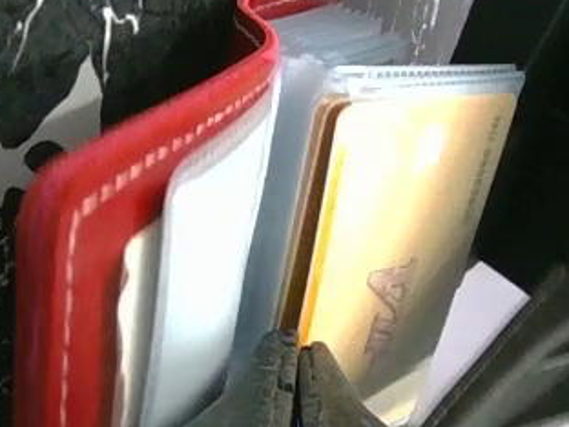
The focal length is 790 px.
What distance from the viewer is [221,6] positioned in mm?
147

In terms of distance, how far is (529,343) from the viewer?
16.1 cm

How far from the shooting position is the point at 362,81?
134 mm

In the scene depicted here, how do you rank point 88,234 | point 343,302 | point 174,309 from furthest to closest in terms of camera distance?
1. point 343,302
2. point 174,309
3. point 88,234

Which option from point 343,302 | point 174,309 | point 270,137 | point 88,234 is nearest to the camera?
point 88,234

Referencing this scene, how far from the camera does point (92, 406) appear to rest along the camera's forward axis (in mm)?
92

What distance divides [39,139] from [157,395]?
38 mm

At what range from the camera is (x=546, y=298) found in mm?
162

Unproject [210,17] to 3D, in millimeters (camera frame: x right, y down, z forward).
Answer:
(-13, -35, 144)

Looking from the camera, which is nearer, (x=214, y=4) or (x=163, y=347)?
(x=163, y=347)

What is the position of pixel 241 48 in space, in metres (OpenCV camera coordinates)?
(-0.008, -0.030, 0.146)

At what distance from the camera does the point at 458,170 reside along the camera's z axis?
163 mm

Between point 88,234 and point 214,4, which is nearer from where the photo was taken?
point 88,234

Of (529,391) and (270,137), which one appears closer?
(270,137)

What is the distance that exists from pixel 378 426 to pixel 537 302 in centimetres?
7.8

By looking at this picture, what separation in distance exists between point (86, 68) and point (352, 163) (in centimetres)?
4.8

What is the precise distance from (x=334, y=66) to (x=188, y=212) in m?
0.048

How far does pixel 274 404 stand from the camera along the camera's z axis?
4.21 inches

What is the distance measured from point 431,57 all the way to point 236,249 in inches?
11.59

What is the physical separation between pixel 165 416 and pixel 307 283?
38 millimetres

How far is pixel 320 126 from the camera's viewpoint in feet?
0.429

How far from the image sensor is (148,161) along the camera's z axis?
0.093 metres

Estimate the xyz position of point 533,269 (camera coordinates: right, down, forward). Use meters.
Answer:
(0.066, 0.015, 0.205)
